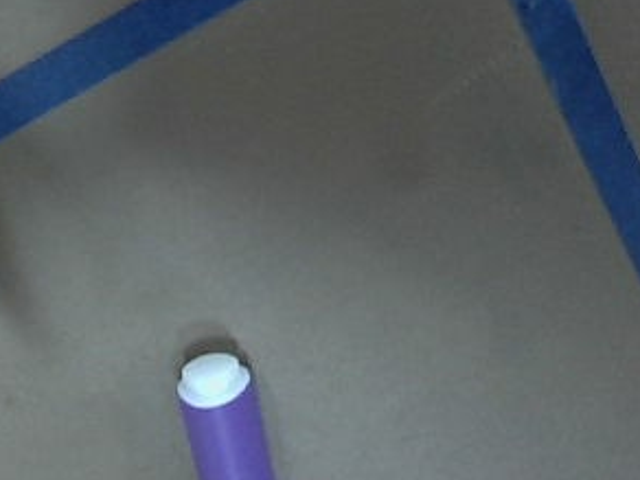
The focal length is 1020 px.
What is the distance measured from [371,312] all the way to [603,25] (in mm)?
72

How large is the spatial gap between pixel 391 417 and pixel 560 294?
4.3 cm

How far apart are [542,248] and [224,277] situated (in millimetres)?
64

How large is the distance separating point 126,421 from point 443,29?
0.339 ft

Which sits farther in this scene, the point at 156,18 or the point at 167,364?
the point at 167,364

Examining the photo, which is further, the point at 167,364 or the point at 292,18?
the point at 167,364

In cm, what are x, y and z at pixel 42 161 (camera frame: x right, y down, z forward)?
(-5.4, -1.5, 19.4)

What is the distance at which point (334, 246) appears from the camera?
207 mm

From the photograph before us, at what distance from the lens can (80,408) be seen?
0.696ft

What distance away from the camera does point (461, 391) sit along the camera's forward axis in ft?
0.725

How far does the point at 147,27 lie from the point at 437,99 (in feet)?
0.188

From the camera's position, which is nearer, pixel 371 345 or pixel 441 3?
pixel 441 3

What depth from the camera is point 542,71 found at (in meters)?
0.201

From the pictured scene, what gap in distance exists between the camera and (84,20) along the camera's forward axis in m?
0.186

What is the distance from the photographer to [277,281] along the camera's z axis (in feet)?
0.683

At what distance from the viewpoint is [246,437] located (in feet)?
0.686

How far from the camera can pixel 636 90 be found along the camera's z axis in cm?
20.4

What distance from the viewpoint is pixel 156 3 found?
18.7cm

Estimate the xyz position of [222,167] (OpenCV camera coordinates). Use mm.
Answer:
(-19, -14, 199)

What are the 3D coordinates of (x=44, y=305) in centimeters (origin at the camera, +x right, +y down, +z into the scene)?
(-5.6, 1.4, 20.4)
